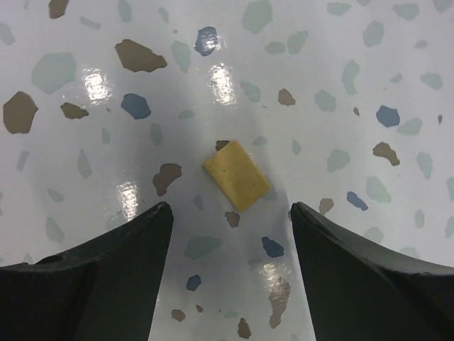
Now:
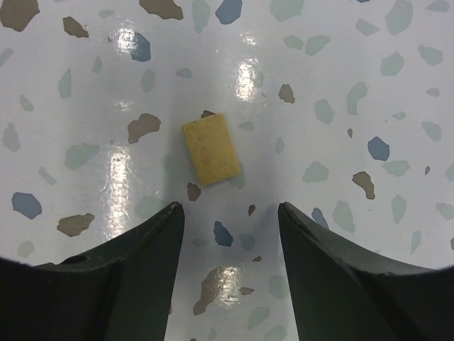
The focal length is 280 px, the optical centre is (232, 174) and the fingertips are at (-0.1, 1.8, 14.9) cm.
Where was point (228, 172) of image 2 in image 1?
[259, 190]
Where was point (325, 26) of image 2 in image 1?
[300, 22]
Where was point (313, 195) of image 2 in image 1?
[342, 180]
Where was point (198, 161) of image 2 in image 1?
[229, 191]
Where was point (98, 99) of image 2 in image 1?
[118, 166]
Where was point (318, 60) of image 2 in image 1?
[304, 56]
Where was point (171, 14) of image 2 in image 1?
[155, 65]
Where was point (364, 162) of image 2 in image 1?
[378, 133]
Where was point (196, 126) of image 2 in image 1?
[216, 160]
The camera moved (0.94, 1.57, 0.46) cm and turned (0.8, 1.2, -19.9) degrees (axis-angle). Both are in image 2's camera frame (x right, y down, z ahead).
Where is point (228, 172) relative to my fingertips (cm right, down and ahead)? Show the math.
In image 1: (259, 190)
Lens distortion: small
Without the rotation = (259, 190) rotated by (-0.8, -1.2, 19.9) degrees = (246, 201)
Shift in y = 201 − 172 = 29 px
Pixels from centre = 201 − 174 = 27 px
Depth = (focal length × move down − pixels from centre × move ahead) / shift = (280 × 1.57 − 27 × 0.46) / 29 = (439.6 − 12.42) / 29 = 427.18 / 29 = 14.7 cm
Right of the camera = (x − centre x) × depth / focal length = (228 − 232) × 14.7 / 280 = -0.2 cm
Down from the camera = (y − centre y) × depth / focal length = (172 − 174) × 14.7 / 280 = -0.1 cm
From the fingertips = (right, down, depth) − fingertips = (-0.2, -0.1, 14.7) − (-0.1, 1.8, 14.9) = (-0.1, -1.9, -0.2) cm
Is that point where the fingertips would close? maybe
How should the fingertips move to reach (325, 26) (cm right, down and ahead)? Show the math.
In image 1: (300, 22)
Lens distortion: small
Without the rotation = (300, 22) rotated by (-0.8, -1.2, 19.9) degrees = (340, 59)
Shift in y = 59 − 26 = 33 px
Pixels from centre = 59 − 174 = -115 px
Depth = (focal length × move down − pixels from centre × move ahead) / shift = (280 × 1.57 − (-115) × 0.46) / 33 = (439.6 − (-52.9)) / 33 = 492.5 / 33 = 14.9 cm
Right of the camera = (x − centre x) × depth / focal length = (325 − 232) × 14.9 / 280 = 4.9 cm
Down from the camera = (y − centre y) × depth / focal length = (26 − 174) × 14.9 / 280 = -7.9 cm
From the fingertips = (right, down, depth) − fingertips = (4.9, -7.9, 14.9) − (-0.1, 1.8, 14.9) = (5.0, -9.7, 0.0) cm
Is that point where the fingertips would close? no
